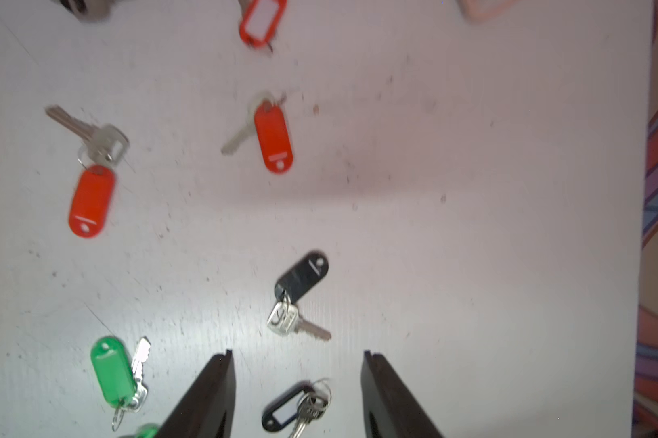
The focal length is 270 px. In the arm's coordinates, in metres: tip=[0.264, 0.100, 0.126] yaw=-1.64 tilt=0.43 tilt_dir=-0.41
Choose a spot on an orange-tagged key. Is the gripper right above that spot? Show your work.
Orange-tagged key: at (97, 180)
Where the gripper would land: (281, 273)
Error right in the image ≈ -0.129 m
Error up in the image ≈ 0.066 m
Image right, in the arm's axes = (cos(yaw), sin(yaw)) = (cos(-1.64), sin(-1.64)) = (-0.069, -0.998)
Image up, in the arm's axes = (-sin(yaw), cos(yaw)) = (0.998, -0.069)
Move = error right * image right + error up * image up = -0.129 * (-0.069, -0.998) + 0.066 * (0.998, -0.069) = (0.075, 0.124) m
Goal = tip + move = (0.264, 0.100) + (0.075, 0.124) = (0.339, 0.224) m
Distance to move = sqrt(0.075^2 + 0.124^2) = 0.145 m
Lined up (within 0.02 m)? 0.145 >= 0.02, so no
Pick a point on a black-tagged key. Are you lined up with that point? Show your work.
Black-tagged key: at (301, 278)
Where the gripper would land: (281, 273)
Error right in the image ≈ 0.015 m
Error up in the image ≈ -0.003 m
Image right, in the arm's axes = (cos(yaw), sin(yaw)) = (cos(-1.64), sin(-1.64)) = (-0.069, -0.998)
Image up, in the arm's axes = (-sin(yaw), cos(yaw)) = (0.998, -0.069)
Move = error right * image right + error up * image up = 0.015 * (-0.069, -0.998) + (-0.003) * (0.998, -0.069) = (-0.004, -0.015) m
Goal = tip + move = (0.264, 0.100) + (-0.004, -0.015) = (0.260, 0.085) m
Distance to move = sqrt((-0.004)^2 + (-0.015)^2) = 0.016 m
Lined up (within 0.02 m)? 0.016 < 0.02, so yes
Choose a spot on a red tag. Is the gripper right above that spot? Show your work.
Red tag: at (269, 2)
Where the gripper would land: (281, 273)
Error right in the image ≈ -0.010 m
Error up in the image ≈ 0.190 m
Image right, in the arm's axes = (cos(yaw), sin(yaw)) = (cos(-1.64), sin(-1.64)) = (-0.069, -0.998)
Image up, in the arm's axes = (-sin(yaw), cos(yaw)) = (0.998, -0.069)
Move = error right * image right + error up * image up = -0.010 * (-0.069, -0.998) + 0.190 * (0.998, -0.069) = (0.190, -0.003) m
Goal = tip + move = (0.264, 0.100) + (0.190, -0.003) = (0.454, 0.097) m
Distance to move = sqrt(0.190^2 + (-0.003)^2) = 0.190 m
Lined up (within 0.02 m)? 0.190 >= 0.02, so no
